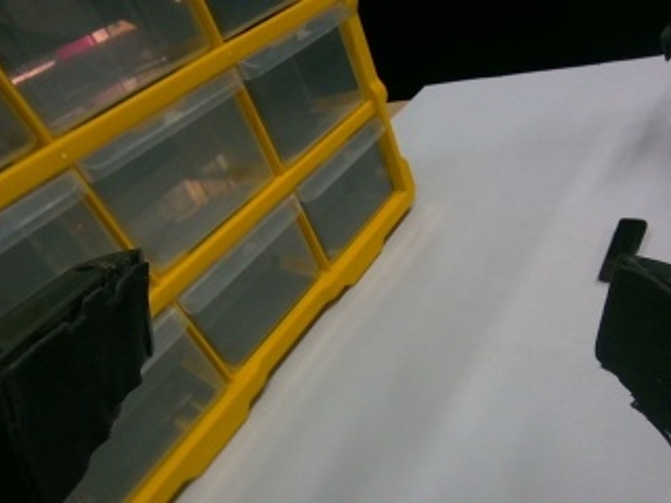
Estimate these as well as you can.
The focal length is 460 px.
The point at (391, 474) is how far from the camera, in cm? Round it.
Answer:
Roughly 26 centimetres.
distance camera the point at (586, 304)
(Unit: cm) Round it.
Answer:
Roughly 30 centimetres from the viewpoint.
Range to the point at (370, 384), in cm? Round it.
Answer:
The camera is 31 centimetres from the point at (370, 384).
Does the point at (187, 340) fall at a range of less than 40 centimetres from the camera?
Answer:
yes
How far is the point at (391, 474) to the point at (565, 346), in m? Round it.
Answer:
Somewhere around 0.13 metres.
